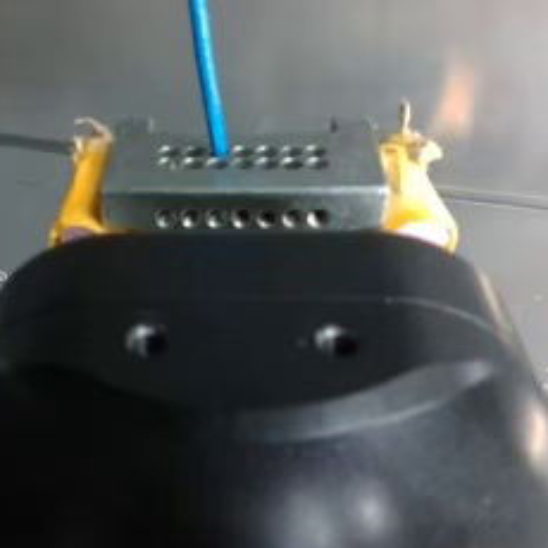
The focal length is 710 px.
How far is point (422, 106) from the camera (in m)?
0.21
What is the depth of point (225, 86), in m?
0.22
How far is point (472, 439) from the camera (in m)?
0.07
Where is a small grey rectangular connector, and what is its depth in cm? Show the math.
Pixel: (299, 182)
Endpoints: (106, 175), (384, 175)
Apparent span = 384 - 106 = 278 px
Actual span ≈ 4.7 cm
Depth = focal length × actual span / apparent span = 710 × 4.7 / 278 = 12.0 cm
